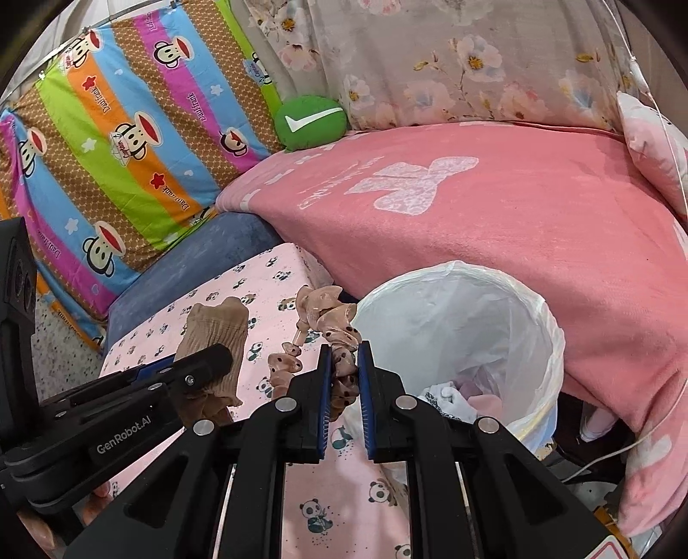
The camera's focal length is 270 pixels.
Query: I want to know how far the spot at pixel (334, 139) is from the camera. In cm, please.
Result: 111.3 centimeters
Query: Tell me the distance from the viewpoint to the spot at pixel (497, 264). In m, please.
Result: 0.289 meters
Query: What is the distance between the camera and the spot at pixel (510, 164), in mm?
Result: 419 millimeters
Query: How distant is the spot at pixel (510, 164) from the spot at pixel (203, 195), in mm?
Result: 1120 millimeters
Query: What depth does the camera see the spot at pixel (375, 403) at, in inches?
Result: 3.1 inches
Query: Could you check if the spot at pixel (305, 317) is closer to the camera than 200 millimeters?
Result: yes
